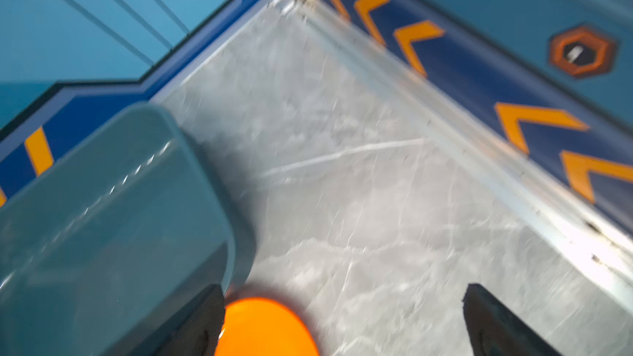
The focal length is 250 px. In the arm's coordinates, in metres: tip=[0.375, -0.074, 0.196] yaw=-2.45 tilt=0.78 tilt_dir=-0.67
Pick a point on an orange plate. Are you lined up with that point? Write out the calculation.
Orange plate: at (266, 343)
Spot straight below the gripper: (373, 256)
Gap right in the picture ≈ -0.115 m
Gap up in the picture ≈ -0.080 m
Picture right, in the arm's axes = (cos(yaw), sin(yaw)) = (cos(-2.45), sin(-2.45)) = (-0.770, -0.638)
Picture up, in the arm's axes = (-sin(yaw), cos(yaw)) = (0.638, -0.770)
Move = gap right × picture right + gap up × picture up = -0.115 × (-0.770, -0.638) + (-0.080) × (0.638, -0.770) = (0.038, 0.135) m
Target = tip + move = (0.375, -0.074) + (0.038, 0.135) = (0.413, 0.061) m
Length of the move = √(0.038² + 0.135²) = 0.140 m
Lined up (within 0.02 m)? 0.140 ≥ 0.02, so no
